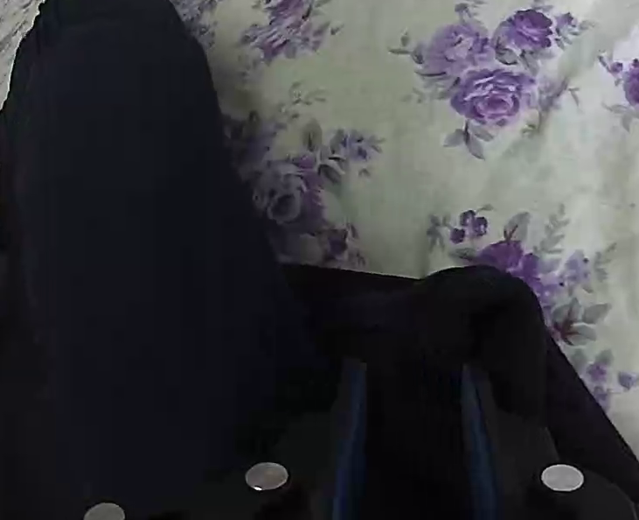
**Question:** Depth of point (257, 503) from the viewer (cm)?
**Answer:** That's 7.5 centimetres.

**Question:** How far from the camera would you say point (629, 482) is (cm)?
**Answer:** It's roughly 9.6 centimetres from the lens.

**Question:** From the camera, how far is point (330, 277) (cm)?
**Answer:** Roughly 15.4 centimetres from the viewpoint.

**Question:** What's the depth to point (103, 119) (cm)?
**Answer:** Approximately 16.4 centimetres.

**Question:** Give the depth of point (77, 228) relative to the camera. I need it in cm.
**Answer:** 14.9 centimetres or so.

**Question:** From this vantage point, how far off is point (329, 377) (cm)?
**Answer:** Close to 13.2 centimetres.

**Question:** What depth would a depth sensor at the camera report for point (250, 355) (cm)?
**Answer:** It's 13.5 centimetres away.

